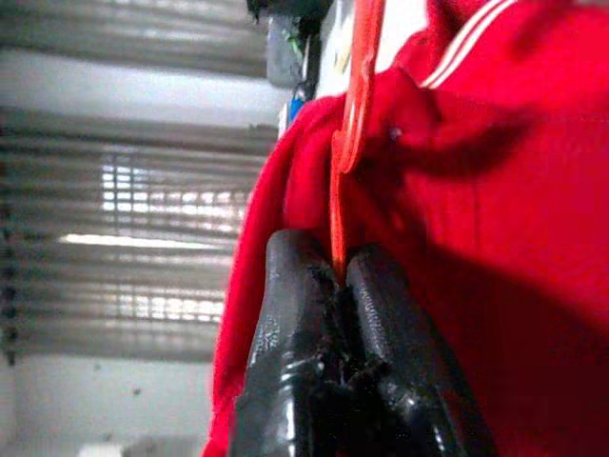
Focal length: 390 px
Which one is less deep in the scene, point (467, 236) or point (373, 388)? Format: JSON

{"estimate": "point (373, 388)"}

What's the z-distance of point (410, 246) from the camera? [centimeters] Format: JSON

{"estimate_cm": 10.6}

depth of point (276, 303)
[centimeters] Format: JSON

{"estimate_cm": 6.6}

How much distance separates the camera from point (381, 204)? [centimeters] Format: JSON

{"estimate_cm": 10.7}

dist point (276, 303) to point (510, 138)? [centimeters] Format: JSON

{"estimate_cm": 7.7}

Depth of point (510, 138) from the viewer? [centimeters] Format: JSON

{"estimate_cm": 10.1}

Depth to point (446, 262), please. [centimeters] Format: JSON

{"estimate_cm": 10.3}

